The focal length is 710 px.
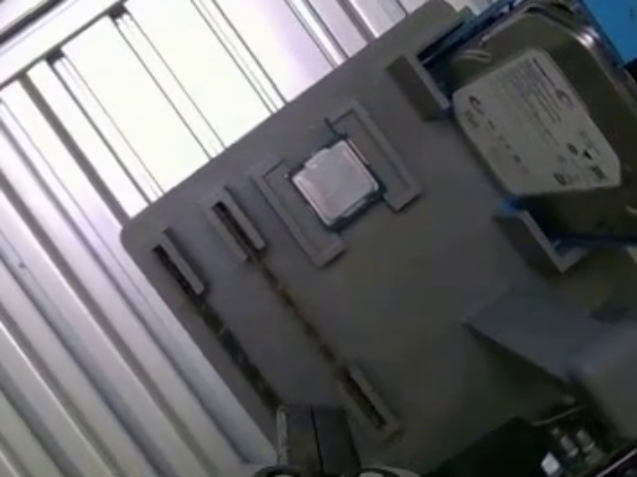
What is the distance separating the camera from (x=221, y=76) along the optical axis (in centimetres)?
35.9

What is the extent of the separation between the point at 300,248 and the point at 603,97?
169mm

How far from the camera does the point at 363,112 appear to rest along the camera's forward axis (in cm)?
35.0

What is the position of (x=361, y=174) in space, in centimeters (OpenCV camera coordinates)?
(2.0, -3.1, 35.0)

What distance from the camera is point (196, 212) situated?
35.0 cm

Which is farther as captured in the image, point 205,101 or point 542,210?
point 205,101

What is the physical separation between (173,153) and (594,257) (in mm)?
223

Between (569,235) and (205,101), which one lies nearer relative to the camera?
(569,235)

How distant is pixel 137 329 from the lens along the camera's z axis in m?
0.36

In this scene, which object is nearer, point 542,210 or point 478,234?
point 542,210

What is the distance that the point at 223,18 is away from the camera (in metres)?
0.36

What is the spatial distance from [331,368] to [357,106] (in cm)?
13.2

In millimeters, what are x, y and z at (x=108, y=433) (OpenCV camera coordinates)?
(-109, 101, 363)

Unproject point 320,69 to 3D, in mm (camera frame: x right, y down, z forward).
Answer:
(0, -87, 363)

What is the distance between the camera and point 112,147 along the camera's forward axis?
1.165 feet

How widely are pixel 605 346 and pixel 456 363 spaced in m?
0.14

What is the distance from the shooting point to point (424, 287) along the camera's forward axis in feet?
1.21

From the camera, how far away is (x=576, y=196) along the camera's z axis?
0.977ft

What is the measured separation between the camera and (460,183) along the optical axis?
1.201 feet

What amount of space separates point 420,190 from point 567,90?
0.12 metres
